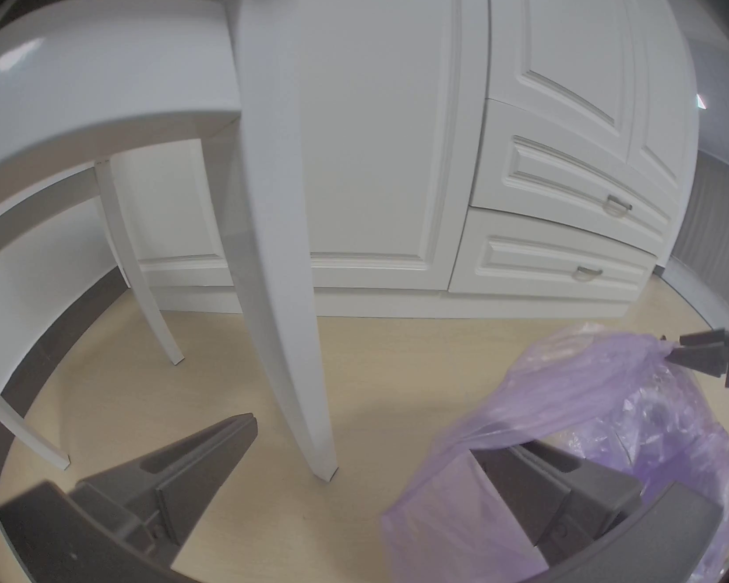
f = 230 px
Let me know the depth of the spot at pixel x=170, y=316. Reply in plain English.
The distance from the camera to the spot at pixel x=170, y=316 is 18.8in.
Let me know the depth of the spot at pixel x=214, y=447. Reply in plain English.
The distance from the camera to the spot at pixel x=214, y=447 is 2.2in.
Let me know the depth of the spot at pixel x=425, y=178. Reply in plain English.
The distance from the camera to the spot at pixel x=425, y=178 is 13.7in.
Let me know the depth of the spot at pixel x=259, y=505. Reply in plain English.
The distance from the camera to the spot at pixel x=259, y=505 is 7.8in.
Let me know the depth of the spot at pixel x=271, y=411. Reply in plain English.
The distance from the camera to the spot at pixel x=271, y=411 is 12.4in.
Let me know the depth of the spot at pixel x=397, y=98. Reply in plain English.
The distance from the camera to the spot at pixel x=397, y=98 is 11.0in.
